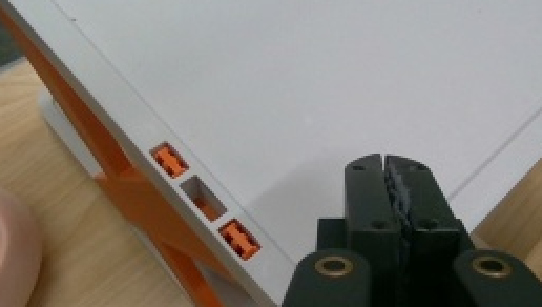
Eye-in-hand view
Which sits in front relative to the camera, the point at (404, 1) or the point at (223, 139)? The point at (223, 139)
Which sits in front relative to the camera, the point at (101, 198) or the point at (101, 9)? The point at (101, 9)
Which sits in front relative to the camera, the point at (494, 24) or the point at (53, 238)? The point at (494, 24)
